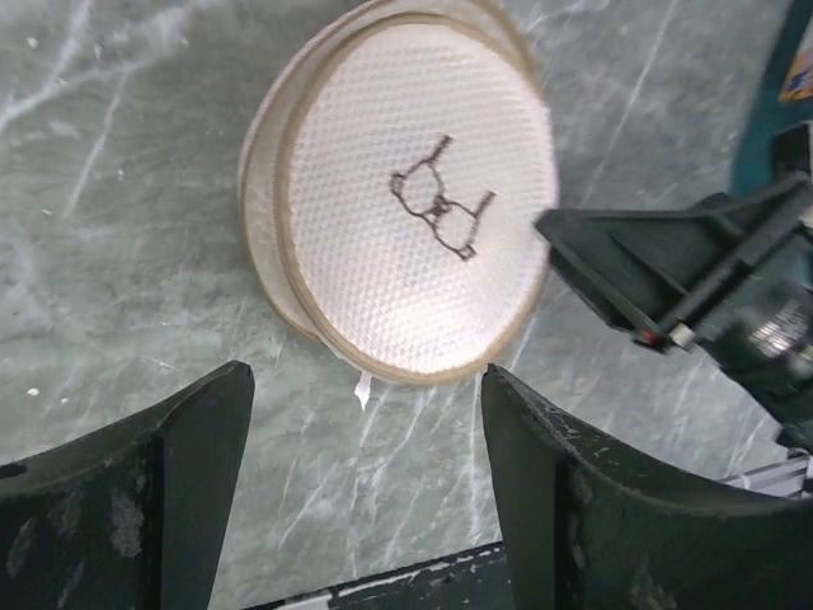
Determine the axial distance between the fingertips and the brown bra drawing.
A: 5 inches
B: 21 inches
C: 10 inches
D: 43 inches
A
